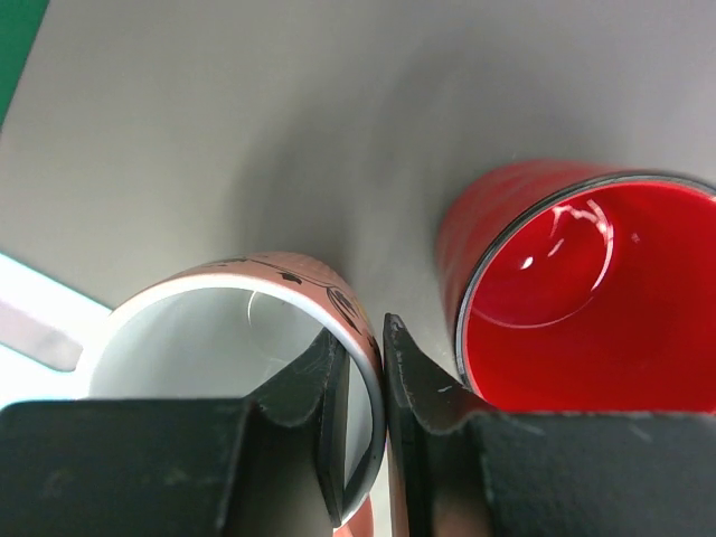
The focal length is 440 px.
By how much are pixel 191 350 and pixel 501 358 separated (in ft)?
0.396

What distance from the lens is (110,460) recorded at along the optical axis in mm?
32

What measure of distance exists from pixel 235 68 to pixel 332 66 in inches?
1.59

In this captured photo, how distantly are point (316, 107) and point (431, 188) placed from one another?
0.060m

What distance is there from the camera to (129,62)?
18.1 cm

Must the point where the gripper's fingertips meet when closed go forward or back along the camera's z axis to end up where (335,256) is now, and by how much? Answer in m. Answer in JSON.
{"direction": "forward", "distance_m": 0.054}

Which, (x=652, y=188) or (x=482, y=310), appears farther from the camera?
(x=482, y=310)

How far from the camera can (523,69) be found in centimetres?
17.4

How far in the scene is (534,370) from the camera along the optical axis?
6.79 inches

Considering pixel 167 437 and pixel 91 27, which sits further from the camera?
pixel 91 27

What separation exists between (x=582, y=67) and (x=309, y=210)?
0.414 ft

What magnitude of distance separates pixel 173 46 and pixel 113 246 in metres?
0.096

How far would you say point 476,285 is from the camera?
11.4 cm

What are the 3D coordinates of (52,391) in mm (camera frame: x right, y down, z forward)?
(-170, 66, 236)

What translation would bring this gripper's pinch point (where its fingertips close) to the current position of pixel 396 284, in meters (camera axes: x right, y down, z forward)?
(0.014, -0.012, 0.057)

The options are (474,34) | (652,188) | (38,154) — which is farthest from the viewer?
(38,154)

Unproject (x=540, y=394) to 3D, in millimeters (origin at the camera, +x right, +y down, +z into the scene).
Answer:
(65, 46, 160)

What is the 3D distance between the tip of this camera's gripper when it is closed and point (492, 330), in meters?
0.072

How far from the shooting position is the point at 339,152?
188 millimetres

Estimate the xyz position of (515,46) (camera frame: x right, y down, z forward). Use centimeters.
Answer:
(6.0, -8.8, 17.1)

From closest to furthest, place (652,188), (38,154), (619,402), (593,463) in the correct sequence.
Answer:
(593,463) → (652,188) → (619,402) → (38,154)

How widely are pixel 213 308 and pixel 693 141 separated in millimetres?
208

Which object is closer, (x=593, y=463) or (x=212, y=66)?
(x=593, y=463)

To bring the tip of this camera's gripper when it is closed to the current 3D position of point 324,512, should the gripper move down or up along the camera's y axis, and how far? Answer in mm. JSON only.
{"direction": "down", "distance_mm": 23}

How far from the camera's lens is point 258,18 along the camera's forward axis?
173 mm

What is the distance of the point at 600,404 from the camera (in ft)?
0.493

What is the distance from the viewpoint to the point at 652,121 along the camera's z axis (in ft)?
0.582
